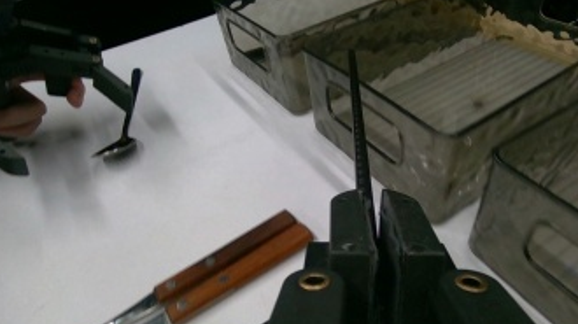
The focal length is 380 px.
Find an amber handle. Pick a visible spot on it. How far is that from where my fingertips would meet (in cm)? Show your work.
Where the fingertips would meet: at (362, 214), depth ≈ 11.2 cm
Amber handle: at (289, 240), depth ≈ 24.4 cm
Forward = object depth − fingertip depth = 24.4 − 11.2 = 13.2 cm
Right of the fingertips ≈ -3.6 cm
Down from the fingertips ≈ 2.4 cm
Distance = √(forward² + right² + down²) = √(13.2² + (-3.6)² + 2.4²) = 13.9 cm
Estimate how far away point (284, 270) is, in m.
0.242
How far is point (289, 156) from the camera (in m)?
0.317
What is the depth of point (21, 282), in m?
0.258
